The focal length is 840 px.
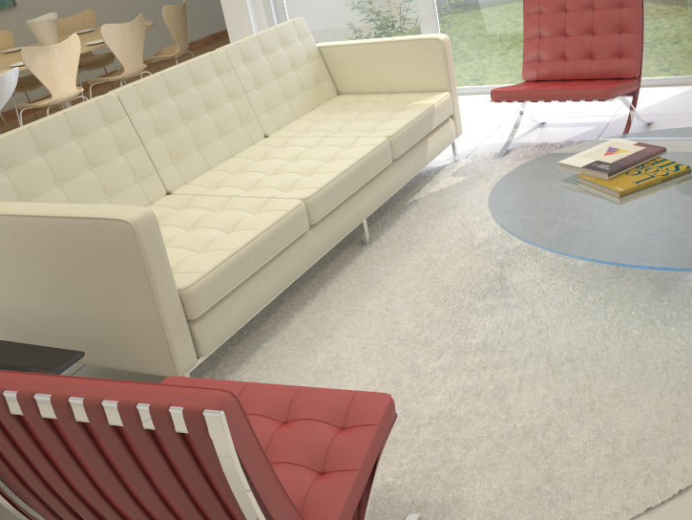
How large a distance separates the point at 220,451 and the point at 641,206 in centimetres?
190

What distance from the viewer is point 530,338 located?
2.96 m

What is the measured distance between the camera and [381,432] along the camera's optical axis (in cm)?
203

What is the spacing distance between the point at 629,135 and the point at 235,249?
1.73m

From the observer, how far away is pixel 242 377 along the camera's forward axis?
309cm

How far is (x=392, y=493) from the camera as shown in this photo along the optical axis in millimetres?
2371

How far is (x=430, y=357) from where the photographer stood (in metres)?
2.96

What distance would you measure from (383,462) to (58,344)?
1330 mm

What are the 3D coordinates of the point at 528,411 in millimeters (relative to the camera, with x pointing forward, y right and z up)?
(2584, 559, -463)

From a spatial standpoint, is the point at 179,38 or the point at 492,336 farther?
the point at 179,38

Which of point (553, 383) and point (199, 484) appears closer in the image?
point (199, 484)

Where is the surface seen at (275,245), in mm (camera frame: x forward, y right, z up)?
(3254, -269, 58)

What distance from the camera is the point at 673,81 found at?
547 centimetres

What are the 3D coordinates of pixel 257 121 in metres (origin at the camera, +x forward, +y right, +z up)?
(4.36, -0.46, 0.71)

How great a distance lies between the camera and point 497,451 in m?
2.44

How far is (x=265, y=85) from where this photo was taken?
176 inches

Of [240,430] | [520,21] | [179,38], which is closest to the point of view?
[240,430]

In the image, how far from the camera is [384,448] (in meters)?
2.04

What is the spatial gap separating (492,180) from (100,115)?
6.64ft

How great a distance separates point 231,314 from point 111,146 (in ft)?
3.40

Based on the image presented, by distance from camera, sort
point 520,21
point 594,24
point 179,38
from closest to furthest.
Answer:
point 594,24, point 520,21, point 179,38

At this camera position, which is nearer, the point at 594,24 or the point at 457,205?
the point at 457,205

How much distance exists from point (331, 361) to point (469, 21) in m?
3.71
